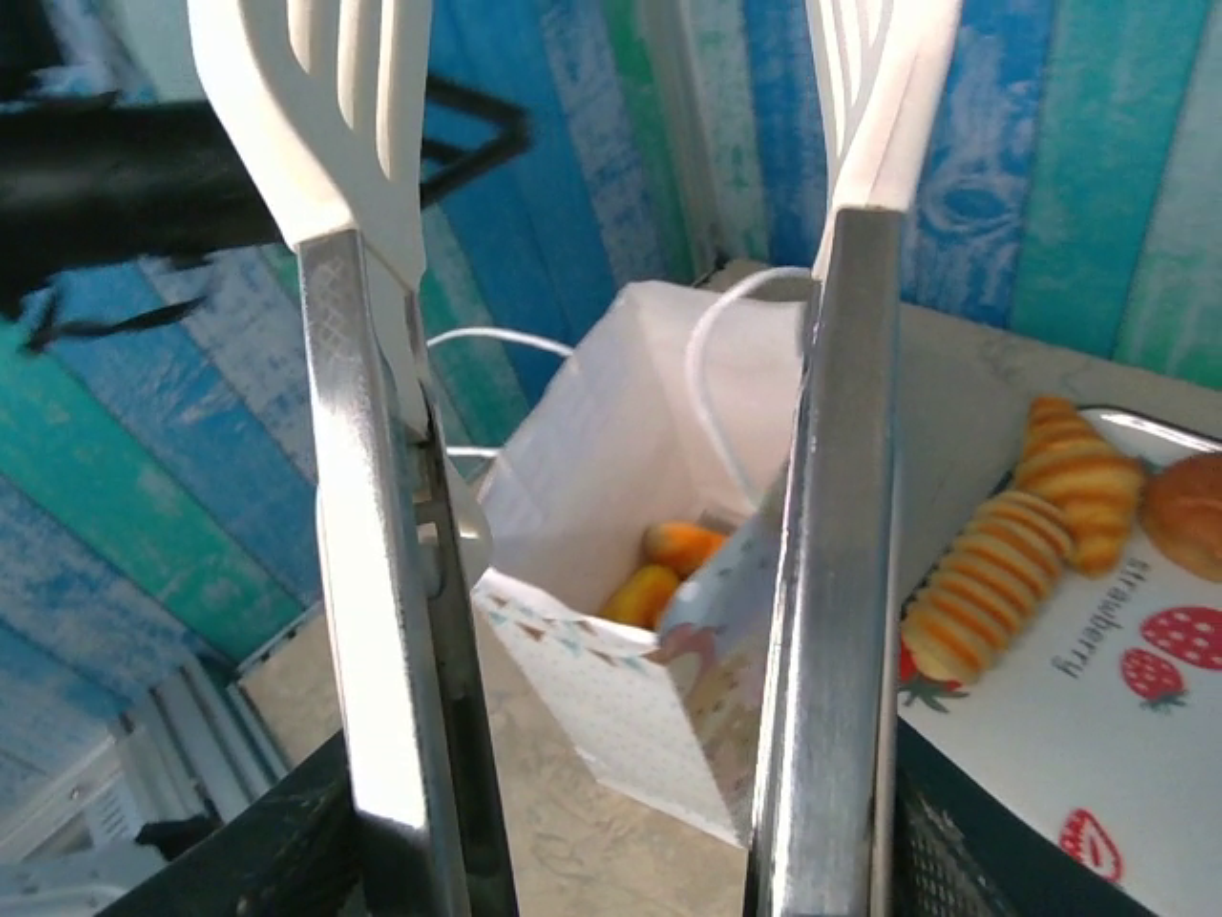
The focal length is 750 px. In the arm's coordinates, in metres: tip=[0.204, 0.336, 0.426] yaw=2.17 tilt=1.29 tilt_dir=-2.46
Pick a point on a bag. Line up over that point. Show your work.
Bag: at (632, 440)
Going straight down, the gripper lands: below the image
Error right in the image ≈ -0.055 m
Error up in the image ≈ 0.302 m
Image right, in the arm's axes = (cos(yaw), sin(yaw)) = (cos(2.17), sin(2.17)) = (-0.564, 0.826)
Image up, in the arm's axes = (-sin(yaw), cos(yaw)) = (-0.826, -0.564)
Move = error right × image right + error up × image up = -0.055 × (-0.564, 0.826) + 0.302 × (-0.826, -0.564) = (-0.218, -0.216) m
Target = tip + move = (0.204, 0.336) + (-0.218, -0.216) = (-0.014, 0.120) m
Length of the move = √((-0.218)² + (-0.216)²) = 0.307 m
Lined up before moving (within 0.02 m)? 0.307 ≥ 0.02, so no
